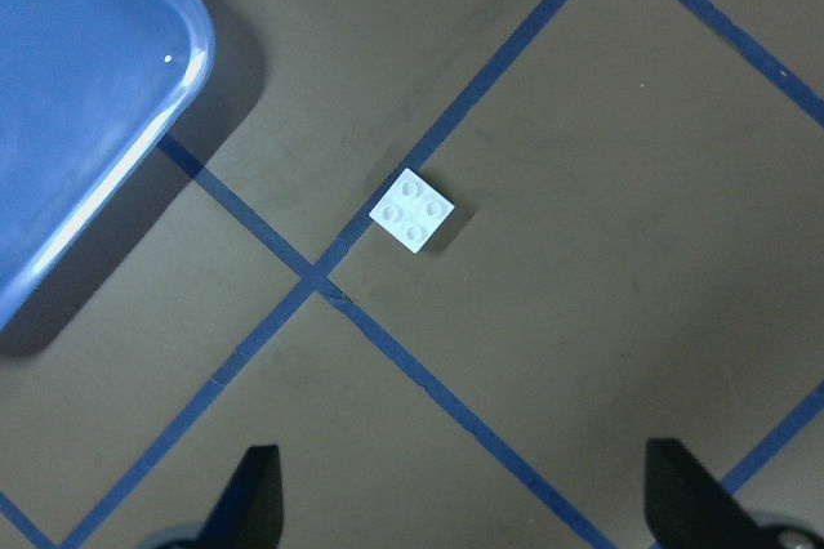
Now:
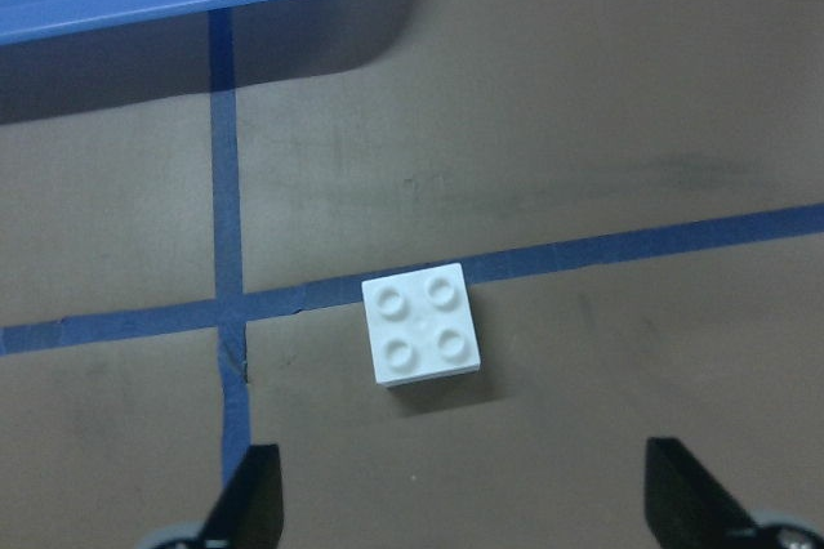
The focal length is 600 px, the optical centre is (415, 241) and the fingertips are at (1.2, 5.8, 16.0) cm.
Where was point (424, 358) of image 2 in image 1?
[427, 225]
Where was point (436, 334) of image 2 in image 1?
[423, 210]
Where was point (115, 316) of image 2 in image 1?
[261, 326]
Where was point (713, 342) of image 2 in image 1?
[554, 101]
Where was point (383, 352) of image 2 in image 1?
[407, 238]
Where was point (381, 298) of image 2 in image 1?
[384, 214]
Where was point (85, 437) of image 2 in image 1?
[301, 386]
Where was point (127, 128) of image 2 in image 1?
[169, 235]
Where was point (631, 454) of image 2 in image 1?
[554, 186]
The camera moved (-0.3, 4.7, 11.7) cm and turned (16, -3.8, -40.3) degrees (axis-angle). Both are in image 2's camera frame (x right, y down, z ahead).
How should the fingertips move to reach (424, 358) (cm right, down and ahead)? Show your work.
Same point in image 1: (427, 225)
Lens distortion: small
Corrected for the turn = (427, 225) rotated by (-16, 3.8, 40.3) degrees = (414, 408)
Shift in y = 408 − 358 = 50 px
Pixels from centre = 408 − 241 = 167 px
Depth = (focal length × move down − pixels from centre × move ahead) / shift = (600 × 4.7 − 167 × 11.7) / 50 = (2820 − 1953.9) / 50 = 866.1 / 50 = 17.3 cm
Right of the camera = (x − centre x) × depth / focal length = (424 − 415) × 17.3 / 600 = 0.3 cm
Down from the camera = (y − centre y) × depth / focal length = (358 − 241) × 17.3 / 600 = 3.4 cm
From the fingertips = (right, down, depth) − fingertips = (0.3, 3.4, 17.3) − (1.2, 5.8, 16.0) = (-0.9, -2.4, 1.3) cm
Is that point where the fingertips would close? no
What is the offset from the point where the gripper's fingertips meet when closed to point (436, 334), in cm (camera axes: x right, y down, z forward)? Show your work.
Same point in image 1: (423, 210)
Lens distortion: small
Corrected for the turn = (423, 210) rotated by (-16, 3.8, 40.3) degrees = (421, 393)
Shift in y = 393 − 334 = 59 px
Pixels from centre = 393 − 241 = 152 px
Depth = (focal length × move down − pixels from centre × move ahead) / shift = (600 × 4.7 − 152 × 11.7) / 59 = (2820 − 1778.4) / 59 = 1041.6 / 59 = 17.7 cm
Right of the camera = (x − centre x) × depth / focal length = (436 − 415) × 17.7 / 600 = 0.6 cm
Down from the camera = (y − centre y) × depth / focal length = (334 − 241) × 17.7 / 600 = 2.7 cm
From the fingertips = (right, down, depth) − fingertips = (0.6, 2.7, 17.7) − (1.2, 5.8, 16.0) = (-0.6, -3.1, 1.7) cm
Is that point where the fingertips would close? no
